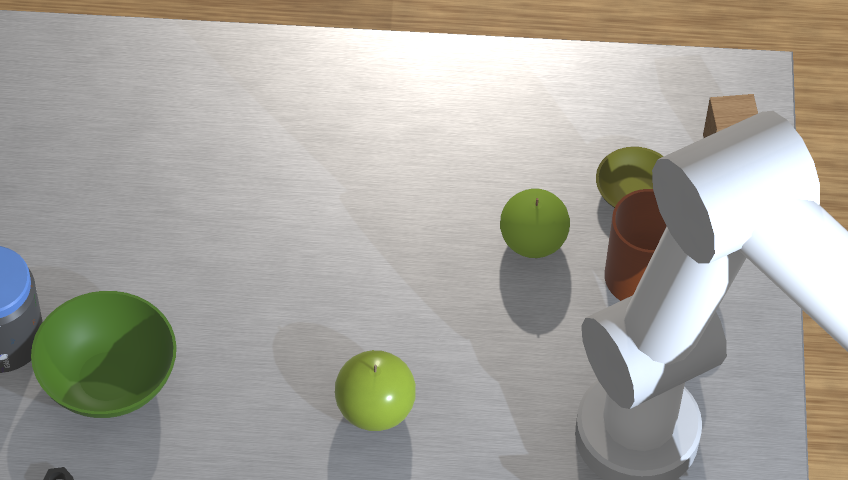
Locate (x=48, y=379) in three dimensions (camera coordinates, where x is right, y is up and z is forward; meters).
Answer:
(-0.360, -0.134, 2.443)

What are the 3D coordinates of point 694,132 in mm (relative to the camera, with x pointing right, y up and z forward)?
(282, 112, 2655)

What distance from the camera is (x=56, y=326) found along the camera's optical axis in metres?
2.46

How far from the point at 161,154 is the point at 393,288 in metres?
0.29

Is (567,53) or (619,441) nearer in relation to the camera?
(619,441)

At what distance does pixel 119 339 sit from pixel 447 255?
33.9 cm

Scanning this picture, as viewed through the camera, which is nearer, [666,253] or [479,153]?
[666,253]

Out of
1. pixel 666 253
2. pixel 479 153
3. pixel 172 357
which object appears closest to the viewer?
pixel 666 253

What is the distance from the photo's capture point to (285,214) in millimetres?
2587

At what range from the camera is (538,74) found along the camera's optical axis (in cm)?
269.4

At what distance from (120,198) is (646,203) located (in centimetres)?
53.5

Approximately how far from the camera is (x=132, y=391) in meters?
2.46

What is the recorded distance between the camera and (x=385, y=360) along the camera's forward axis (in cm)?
241.2

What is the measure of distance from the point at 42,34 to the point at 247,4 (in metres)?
1.09

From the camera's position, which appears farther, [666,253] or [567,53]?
[567,53]

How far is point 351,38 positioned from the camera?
271.6 cm

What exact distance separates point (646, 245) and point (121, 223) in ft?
1.74

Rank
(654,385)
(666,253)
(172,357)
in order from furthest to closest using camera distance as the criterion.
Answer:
(172,357) → (654,385) → (666,253)

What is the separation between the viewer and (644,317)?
86.77 inches

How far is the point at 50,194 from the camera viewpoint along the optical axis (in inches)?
102.19

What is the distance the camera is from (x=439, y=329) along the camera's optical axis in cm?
251.4

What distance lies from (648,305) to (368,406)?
1.112 ft

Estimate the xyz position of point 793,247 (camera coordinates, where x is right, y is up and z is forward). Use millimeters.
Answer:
(286, -6, 1972)
